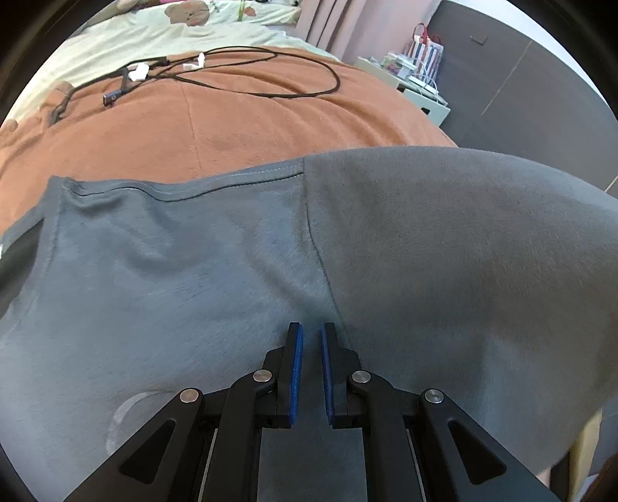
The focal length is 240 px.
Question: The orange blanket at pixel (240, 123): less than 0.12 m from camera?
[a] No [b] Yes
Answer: [a] No

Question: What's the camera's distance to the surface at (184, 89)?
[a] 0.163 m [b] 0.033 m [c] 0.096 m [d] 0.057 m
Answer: [a] 0.163 m

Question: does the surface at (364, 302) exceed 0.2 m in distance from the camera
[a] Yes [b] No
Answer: [b] No

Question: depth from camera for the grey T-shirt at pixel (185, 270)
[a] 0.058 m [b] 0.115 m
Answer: [b] 0.115 m

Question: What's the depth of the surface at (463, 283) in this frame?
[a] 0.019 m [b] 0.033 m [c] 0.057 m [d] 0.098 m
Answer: [d] 0.098 m

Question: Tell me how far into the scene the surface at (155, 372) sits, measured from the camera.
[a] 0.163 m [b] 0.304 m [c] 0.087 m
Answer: [c] 0.087 m

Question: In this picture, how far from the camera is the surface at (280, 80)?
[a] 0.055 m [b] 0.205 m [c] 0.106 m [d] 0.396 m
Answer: [b] 0.205 m

